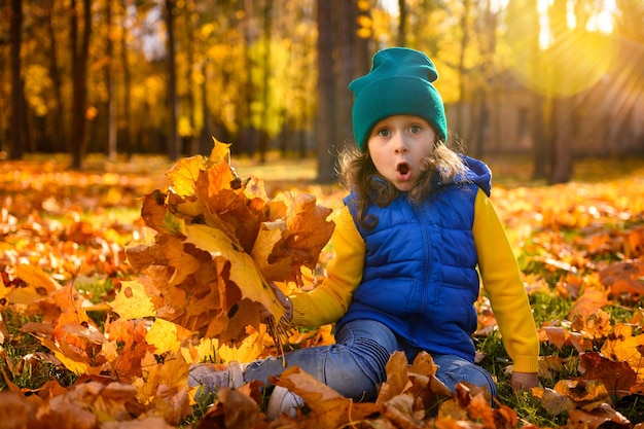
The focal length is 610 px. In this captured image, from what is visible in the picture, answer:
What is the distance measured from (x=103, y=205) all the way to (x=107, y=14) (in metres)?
12.9

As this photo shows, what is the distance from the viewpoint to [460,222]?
213cm

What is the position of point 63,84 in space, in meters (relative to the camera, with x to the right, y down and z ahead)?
(-12.82, -6.42, 30.19)

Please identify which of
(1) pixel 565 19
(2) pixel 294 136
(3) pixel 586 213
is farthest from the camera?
(2) pixel 294 136

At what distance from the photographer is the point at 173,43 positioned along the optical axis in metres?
18.4

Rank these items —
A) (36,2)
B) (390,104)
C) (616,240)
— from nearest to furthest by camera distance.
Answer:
(390,104) → (616,240) → (36,2)

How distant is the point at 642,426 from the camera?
5.34ft

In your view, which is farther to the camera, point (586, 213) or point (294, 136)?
point (294, 136)

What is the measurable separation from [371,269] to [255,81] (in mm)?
28646

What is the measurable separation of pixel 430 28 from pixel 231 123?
1144 centimetres

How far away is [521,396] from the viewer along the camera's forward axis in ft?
6.20

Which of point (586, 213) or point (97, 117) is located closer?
point (586, 213)

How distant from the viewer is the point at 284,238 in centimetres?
174

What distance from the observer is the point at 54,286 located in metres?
2.69

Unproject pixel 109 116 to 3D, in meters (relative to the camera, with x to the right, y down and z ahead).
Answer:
(-7.13, -3.28, 20.45)

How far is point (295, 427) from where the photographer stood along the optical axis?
5.01 ft

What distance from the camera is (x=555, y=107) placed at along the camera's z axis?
40.8 feet

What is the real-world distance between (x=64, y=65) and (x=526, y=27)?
2068 centimetres

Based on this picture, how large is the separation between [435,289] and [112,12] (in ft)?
63.4

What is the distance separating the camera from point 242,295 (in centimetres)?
151

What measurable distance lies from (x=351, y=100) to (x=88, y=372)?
9847mm

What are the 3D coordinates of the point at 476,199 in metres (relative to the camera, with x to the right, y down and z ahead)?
(0.55, -0.06, 2.17)

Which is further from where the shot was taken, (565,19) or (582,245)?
(565,19)
